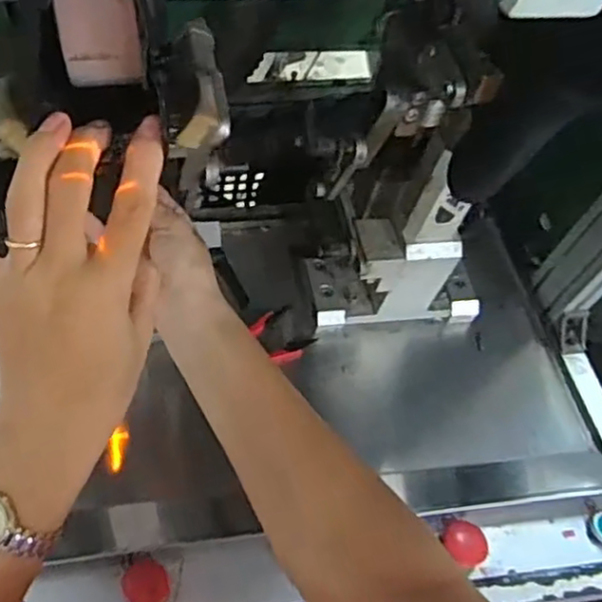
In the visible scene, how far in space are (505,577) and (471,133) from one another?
0.398m

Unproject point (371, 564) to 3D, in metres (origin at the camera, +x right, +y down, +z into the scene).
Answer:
(0.037, 0.149, 0.404)

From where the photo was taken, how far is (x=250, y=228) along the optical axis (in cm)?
80.3

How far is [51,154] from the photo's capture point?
0.283 m

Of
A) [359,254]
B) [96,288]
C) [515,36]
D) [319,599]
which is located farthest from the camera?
[359,254]

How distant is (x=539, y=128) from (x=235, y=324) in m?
0.254

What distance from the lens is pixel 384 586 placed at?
1.304 ft

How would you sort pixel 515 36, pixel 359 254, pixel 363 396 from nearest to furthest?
1. pixel 515 36
2. pixel 359 254
3. pixel 363 396

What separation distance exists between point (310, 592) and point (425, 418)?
1.324ft

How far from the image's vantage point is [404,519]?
415 millimetres

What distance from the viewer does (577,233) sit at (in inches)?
30.54

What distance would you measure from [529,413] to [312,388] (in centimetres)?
22.8

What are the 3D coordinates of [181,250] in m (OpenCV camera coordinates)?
(-0.085, -0.036, 0.473)

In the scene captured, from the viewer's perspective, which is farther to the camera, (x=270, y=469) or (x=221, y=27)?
(x=221, y=27)

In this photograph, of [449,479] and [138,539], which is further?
[449,479]

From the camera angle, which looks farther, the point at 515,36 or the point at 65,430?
the point at 515,36

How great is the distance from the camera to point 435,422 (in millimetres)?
794

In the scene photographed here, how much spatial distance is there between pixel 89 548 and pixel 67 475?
2.028ft

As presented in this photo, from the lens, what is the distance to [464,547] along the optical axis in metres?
0.662

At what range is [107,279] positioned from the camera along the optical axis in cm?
29.2

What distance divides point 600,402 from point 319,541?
1.489ft

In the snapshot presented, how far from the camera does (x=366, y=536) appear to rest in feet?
1.340

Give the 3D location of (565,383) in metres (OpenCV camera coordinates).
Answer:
(0.272, 0.085, 0.779)
